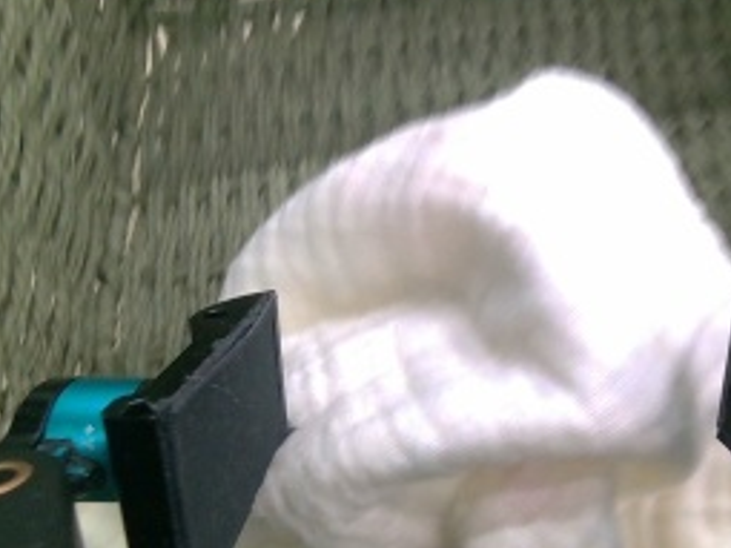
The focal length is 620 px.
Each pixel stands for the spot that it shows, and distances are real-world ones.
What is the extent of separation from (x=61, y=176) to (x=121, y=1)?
3.55 inches

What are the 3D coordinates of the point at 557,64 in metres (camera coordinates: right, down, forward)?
(0.067, -0.072, 0.212)

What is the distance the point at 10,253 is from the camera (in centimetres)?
15.0

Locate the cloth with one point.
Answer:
(480, 374)

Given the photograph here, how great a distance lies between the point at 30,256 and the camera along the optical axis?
157 mm

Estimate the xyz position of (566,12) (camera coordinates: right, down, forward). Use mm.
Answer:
(73, -95, 223)

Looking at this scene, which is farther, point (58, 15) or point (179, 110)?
point (179, 110)

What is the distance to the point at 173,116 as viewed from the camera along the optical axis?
0.226 metres

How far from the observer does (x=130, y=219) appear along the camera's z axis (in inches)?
8.10

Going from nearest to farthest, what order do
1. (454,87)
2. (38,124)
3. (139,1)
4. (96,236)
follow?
(38,124), (96,236), (454,87), (139,1)

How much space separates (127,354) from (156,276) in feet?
0.082

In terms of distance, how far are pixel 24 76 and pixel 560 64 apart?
15.9cm

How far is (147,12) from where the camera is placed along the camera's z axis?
0.244 m

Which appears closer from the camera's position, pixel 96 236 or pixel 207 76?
pixel 96 236

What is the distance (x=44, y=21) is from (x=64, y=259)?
0.207 ft

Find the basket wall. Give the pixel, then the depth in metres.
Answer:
(21, 130), 0.160 metres

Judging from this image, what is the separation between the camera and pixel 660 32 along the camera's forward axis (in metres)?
0.212

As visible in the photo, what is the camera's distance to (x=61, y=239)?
171 mm

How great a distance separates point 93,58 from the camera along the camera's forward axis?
0.664 ft
